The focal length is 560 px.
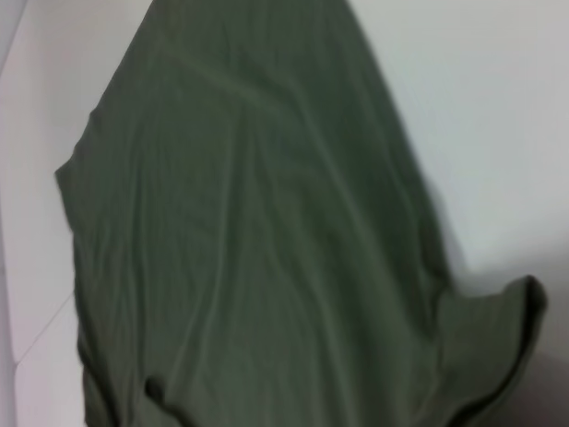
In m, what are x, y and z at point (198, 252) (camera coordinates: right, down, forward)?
(-0.075, 0.034, 0.487)

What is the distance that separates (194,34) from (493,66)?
320mm

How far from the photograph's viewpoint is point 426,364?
28.7cm

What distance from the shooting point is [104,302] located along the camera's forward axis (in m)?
0.635

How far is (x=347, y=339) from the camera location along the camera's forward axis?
0.326 metres

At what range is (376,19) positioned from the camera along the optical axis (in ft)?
1.124

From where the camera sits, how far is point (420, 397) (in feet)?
0.938

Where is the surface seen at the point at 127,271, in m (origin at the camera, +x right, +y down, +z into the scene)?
(-0.166, 0.062, 0.597)

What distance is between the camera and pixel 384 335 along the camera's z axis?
30.5 cm

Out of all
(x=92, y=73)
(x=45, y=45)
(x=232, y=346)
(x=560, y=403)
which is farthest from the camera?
(x=45, y=45)

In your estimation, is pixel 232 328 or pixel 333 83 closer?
pixel 333 83

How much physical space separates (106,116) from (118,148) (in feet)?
0.200

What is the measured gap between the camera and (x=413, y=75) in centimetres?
31.7

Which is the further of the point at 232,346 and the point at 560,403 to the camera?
the point at 232,346

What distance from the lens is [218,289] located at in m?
0.456

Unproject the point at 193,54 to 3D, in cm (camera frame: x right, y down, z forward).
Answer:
(-8.4, -14.6, 51.8)

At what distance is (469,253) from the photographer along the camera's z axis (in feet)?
0.918

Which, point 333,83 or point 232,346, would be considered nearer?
point 333,83

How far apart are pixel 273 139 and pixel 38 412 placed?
63.4 cm

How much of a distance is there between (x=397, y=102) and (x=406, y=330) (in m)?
0.129

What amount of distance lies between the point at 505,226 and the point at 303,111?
170 millimetres

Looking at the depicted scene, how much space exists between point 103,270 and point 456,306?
1.534ft

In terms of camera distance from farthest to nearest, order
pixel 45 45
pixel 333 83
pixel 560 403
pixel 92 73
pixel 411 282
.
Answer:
pixel 45 45, pixel 92 73, pixel 333 83, pixel 411 282, pixel 560 403
